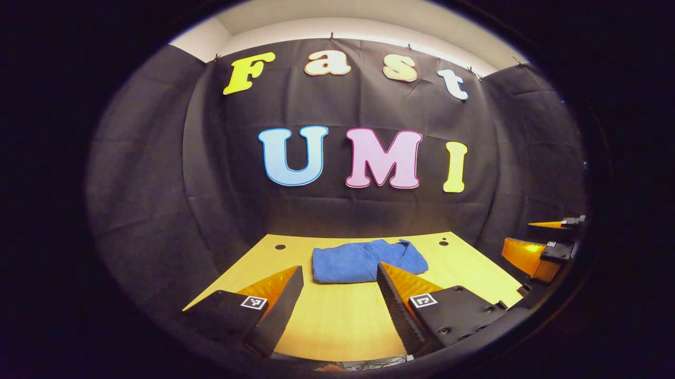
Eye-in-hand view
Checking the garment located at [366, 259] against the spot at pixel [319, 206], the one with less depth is the garment located at [366, 259].
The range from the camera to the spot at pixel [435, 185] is 29.7 inches.
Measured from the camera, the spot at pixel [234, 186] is 31.4 inches away.
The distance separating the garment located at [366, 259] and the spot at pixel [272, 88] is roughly 38.7 inches.
